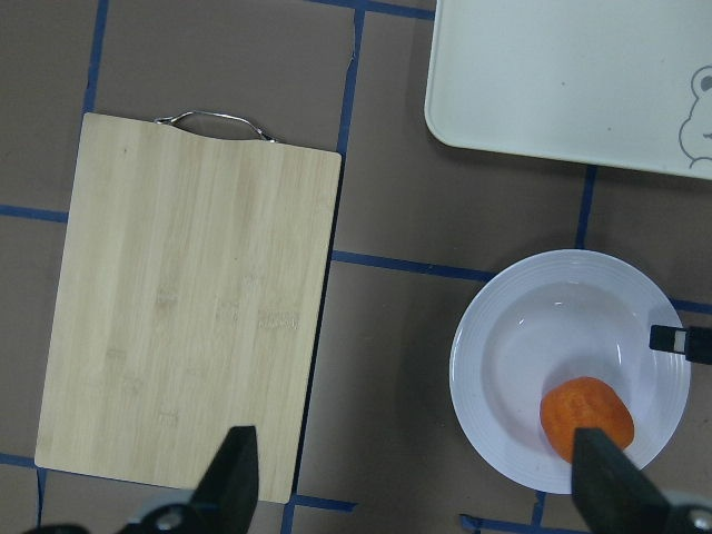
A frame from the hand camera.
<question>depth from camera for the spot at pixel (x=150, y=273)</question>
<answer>47.9 cm.</answer>
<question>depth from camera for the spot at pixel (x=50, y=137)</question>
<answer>48.6 cm.</answer>
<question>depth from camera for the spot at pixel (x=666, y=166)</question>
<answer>49.7 cm.</answer>
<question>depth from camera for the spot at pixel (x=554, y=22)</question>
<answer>49.1 cm.</answer>
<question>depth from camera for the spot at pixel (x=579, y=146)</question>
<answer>49.4 cm.</answer>
